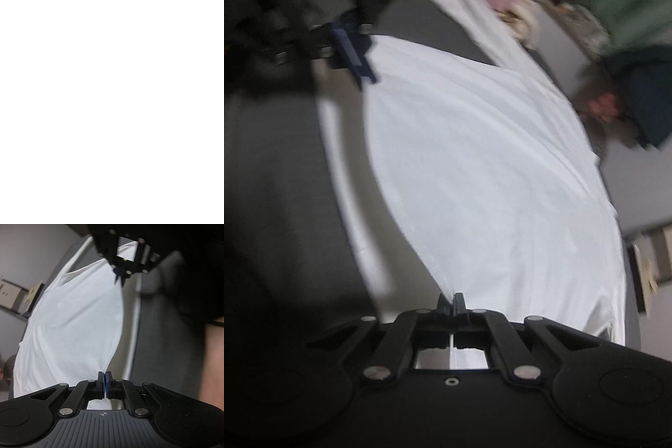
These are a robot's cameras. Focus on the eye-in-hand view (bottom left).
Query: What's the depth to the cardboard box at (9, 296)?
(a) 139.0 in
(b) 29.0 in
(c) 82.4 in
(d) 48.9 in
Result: d
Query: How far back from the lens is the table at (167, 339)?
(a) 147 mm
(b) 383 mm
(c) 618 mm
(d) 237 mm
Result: a
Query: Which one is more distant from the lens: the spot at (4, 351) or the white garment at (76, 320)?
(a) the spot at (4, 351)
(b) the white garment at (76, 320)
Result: a
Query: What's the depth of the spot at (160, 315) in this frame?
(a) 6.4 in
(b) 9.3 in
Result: a
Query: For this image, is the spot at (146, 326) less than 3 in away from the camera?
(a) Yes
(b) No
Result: b
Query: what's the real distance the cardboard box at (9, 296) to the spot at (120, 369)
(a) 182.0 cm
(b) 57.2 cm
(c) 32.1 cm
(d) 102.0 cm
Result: a
